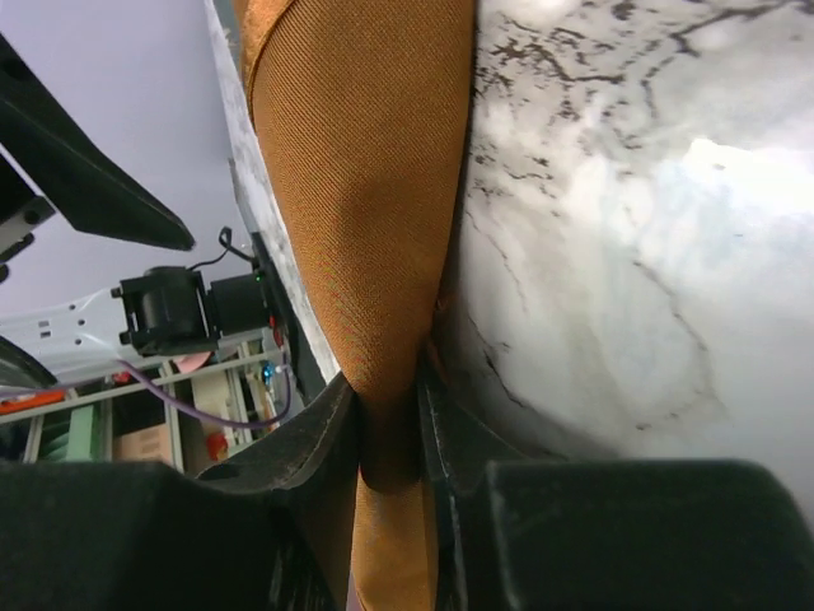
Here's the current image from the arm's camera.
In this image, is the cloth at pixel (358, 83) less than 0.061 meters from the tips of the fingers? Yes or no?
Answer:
No.
